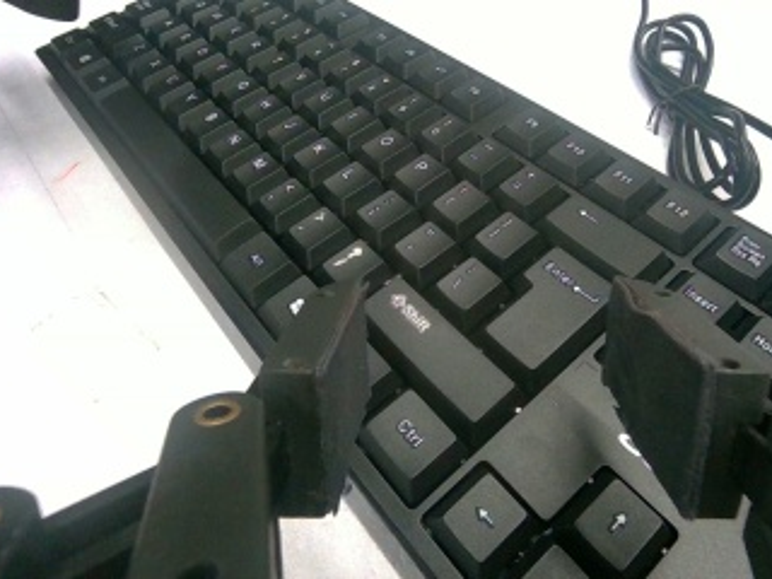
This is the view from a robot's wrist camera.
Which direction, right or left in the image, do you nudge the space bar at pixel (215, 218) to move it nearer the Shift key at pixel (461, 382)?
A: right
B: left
A
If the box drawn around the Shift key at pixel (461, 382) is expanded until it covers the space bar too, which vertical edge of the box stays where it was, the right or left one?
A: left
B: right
B
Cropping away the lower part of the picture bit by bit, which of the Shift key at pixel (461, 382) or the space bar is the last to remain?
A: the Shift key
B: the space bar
B
